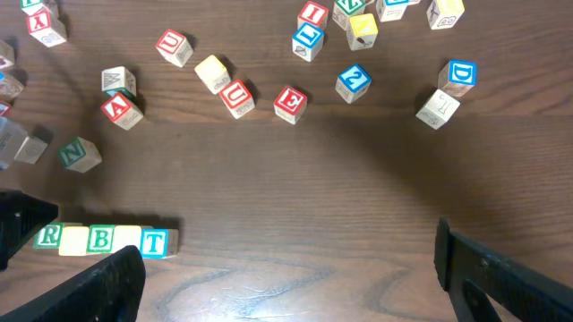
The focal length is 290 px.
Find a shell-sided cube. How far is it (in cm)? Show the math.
Pixel: (211, 72)
Edges: (203, 82), (224, 65)
Size in the image = sqrt((224 - 203)**2 + (82 - 65)**2) = 27 px
True size ~ 3.3 cm
Distance = focal length * true size / size in the image = 290 * 3.3 / 27 = 35.4 cm
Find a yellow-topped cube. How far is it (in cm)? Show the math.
Pixel: (361, 32)
Edges: (346, 34), (377, 29)
Size in the image = sqrt((377 - 346)**2 + (34 - 29)**2) = 31 px
True size ~ 3.9 cm
Distance = focal length * true size / size in the image = 290 * 3.9 / 31 = 36.5 cm
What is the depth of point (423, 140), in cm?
35.6
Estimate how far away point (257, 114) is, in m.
0.374
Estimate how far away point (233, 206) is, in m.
0.347
